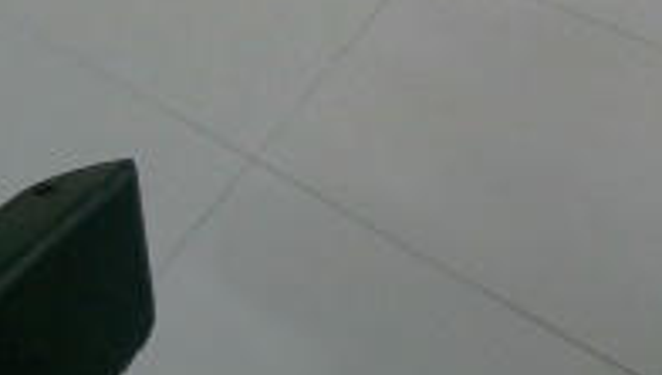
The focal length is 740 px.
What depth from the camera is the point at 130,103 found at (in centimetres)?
23.8

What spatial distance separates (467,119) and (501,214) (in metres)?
0.032

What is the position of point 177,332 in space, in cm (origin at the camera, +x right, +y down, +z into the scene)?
(-3.8, 3.7, 19.9)

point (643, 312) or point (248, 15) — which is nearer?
point (643, 312)

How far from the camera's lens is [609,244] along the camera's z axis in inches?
7.25

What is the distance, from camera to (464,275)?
18.9cm

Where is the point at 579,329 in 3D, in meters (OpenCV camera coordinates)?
(0.061, 0.035, 0.176)

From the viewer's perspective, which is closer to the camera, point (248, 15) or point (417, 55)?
point (417, 55)

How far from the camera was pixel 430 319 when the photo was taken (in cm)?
18.6

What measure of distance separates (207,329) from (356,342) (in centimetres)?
3.9

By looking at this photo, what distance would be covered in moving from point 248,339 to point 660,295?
0.344ft

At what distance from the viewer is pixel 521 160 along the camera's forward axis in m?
0.201

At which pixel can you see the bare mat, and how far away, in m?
[521, 82], 0.212 m

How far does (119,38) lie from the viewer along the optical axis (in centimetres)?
25.1

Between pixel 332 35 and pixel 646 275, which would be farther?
pixel 332 35

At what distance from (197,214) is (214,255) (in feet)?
0.046

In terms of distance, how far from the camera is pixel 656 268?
0.179m

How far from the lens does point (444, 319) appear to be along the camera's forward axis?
18.5 cm
